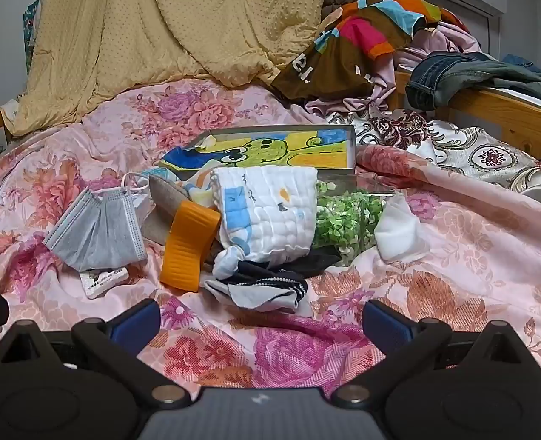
depth gap the point at column 491, row 26 vs the point at column 257, row 23 - 511 millimeters.
the point at column 266, row 75 camera range - 920 millimeters.
further back: the point at column 265, row 272 or the point at column 166, row 301 - The point at column 265, row 272.
the point at column 106, row 298 depth estimate - 274 millimeters.
